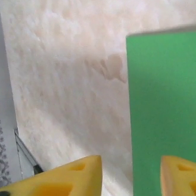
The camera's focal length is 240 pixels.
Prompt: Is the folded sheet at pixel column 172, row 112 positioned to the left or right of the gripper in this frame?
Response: right

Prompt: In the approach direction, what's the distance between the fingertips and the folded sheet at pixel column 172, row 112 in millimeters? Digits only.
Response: 80

